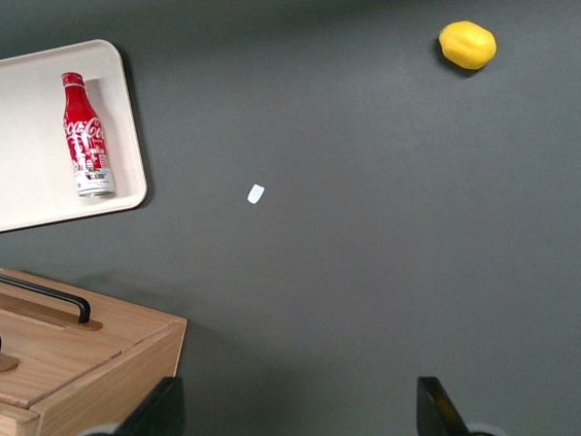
If the image centre were the origin and the x-axis pointed right, would the tray at column 29, row 162's x value be positive or negative? Negative.
Suppose a toy car drives from the bottle at column 83, row 131 straight to the photo's left side. Does it have to cross the middle of the photo? No.
